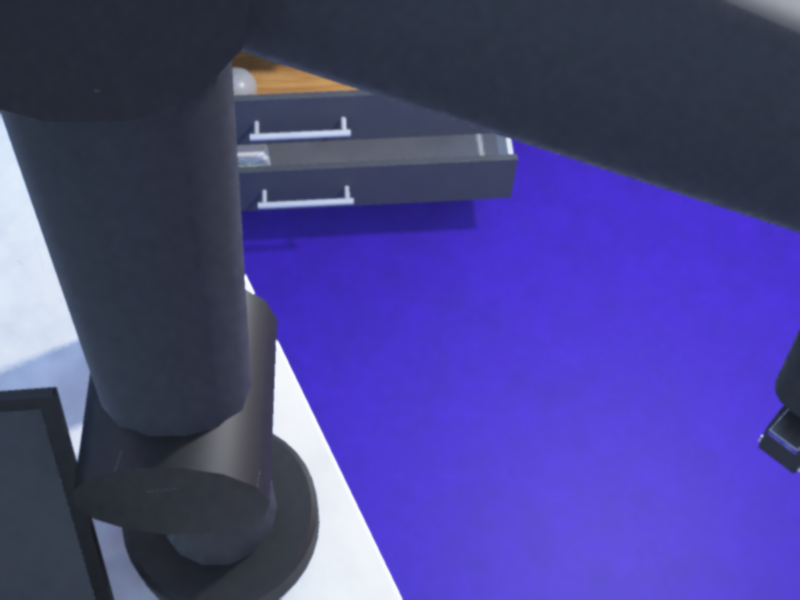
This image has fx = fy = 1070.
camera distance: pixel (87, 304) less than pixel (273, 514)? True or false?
true
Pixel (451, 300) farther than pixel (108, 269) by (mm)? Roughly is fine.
about 1550 mm
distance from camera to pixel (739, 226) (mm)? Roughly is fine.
about 2035 mm
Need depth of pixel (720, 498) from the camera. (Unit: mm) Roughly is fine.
about 1756 mm
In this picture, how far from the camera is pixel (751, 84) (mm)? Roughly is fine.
about 336 mm
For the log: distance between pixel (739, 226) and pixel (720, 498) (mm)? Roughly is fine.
about 558 mm
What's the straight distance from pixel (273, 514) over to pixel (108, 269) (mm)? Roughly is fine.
about 359 mm
